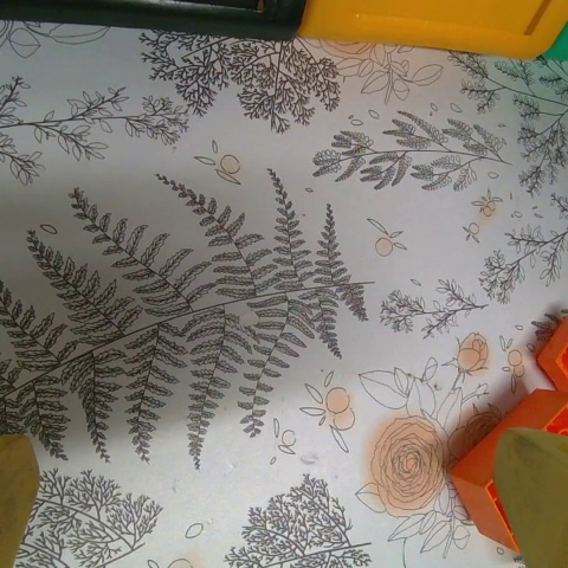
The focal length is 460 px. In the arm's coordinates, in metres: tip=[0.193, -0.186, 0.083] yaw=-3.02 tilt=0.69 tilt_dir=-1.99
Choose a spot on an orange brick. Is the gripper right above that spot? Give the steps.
Orange brick: pixel (557, 413)
Where the gripper would land: (184, 408)
Error right in the image ≈ 0.152 m
Error up in the image ≈ -0.010 m
Image right, in the arm's axes = (cos(yaw), sin(yaw)) = (cos(-3.02), sin(-3.02)) = (-0.993, -0.121)
Image up, in the arm's axes = (-sin(yaw), cos(yaw)) = (0.121, -0.993)
Move = error right · image right + error up · image up = 0.152 · (-0.993, -0.121) + (-0.010) · (0.121, -0.993) = (-0.152, -0.008) m
Goal = tip + move = (0.193, -0.186) + (-0.152, -0.008) = (0.041, -0.194) m
Distance to move = √((-0.152)² + (-0.008)²) = 0.152 m
Lined up (within 0.02 m)? 0.152 ≥ 0.02, so no
